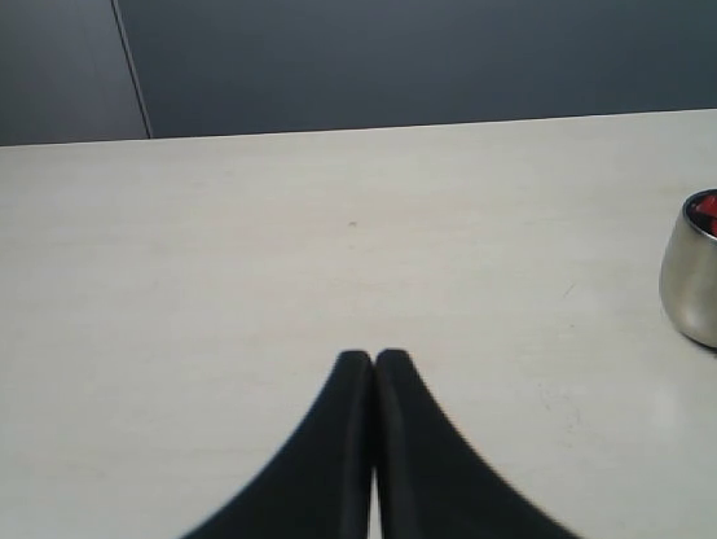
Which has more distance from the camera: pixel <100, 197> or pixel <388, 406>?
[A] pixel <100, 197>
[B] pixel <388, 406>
[A]
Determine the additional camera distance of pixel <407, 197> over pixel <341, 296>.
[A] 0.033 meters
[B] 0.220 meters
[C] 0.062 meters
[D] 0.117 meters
[D]
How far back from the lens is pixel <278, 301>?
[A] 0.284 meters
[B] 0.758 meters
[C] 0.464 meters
[C]
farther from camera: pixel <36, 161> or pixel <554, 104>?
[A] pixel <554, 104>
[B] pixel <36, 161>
[A]
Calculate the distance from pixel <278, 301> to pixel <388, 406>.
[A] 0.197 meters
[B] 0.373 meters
[B]
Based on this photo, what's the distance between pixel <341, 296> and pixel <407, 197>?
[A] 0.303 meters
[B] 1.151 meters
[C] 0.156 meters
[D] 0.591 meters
[C]
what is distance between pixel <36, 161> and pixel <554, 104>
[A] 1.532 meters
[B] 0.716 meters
[B]
